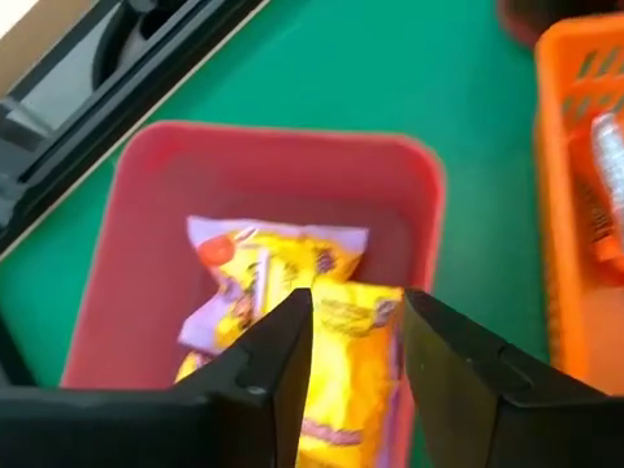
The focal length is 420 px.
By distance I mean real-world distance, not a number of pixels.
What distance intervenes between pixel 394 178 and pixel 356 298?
4.9 cm

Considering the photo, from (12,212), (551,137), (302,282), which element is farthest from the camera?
(12,212)

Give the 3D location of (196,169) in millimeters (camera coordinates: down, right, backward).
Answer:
(-28, -51, -185)

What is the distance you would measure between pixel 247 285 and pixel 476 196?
0.115m

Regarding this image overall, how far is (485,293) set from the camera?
191 millimetres

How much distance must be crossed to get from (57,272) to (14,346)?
0.160 ft

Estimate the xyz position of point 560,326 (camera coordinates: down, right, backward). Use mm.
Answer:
(30, 79, -135)

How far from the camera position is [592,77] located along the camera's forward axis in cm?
16.6

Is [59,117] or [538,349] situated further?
[59,117]

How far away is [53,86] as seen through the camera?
0.902ft

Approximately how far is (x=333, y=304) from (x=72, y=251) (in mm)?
178

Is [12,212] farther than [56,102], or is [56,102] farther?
[56,102]

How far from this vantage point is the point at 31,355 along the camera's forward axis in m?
0.239

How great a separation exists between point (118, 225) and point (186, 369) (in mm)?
71

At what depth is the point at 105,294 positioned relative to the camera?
0.542 feet

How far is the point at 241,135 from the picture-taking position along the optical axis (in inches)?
6.36

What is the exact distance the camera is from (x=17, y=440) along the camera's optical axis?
0.117ft

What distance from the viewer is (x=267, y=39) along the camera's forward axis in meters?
0.247

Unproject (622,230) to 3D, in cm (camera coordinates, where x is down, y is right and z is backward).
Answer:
(-0.1, 11.6, -15.8)

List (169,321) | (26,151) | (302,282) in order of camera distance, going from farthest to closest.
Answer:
(26,151), (169,321), (302,282)

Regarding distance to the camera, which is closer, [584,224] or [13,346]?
[584,224]

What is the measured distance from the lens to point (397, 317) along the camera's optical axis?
152 mm

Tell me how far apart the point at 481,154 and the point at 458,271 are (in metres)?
0.058
